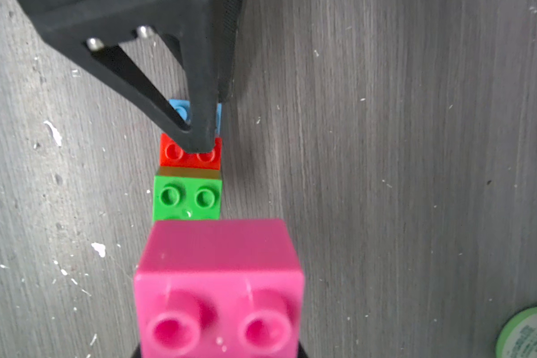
I'd like the distance from the camera to the pink brick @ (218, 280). In inches, please. Answer: The camera is separated from the pink brick by 2.2 inches.
Camera frame question: should the TCP go up or down to point at the pink brick? Answer: For pointing at the pink brick, the required shift in the wrist image is up.
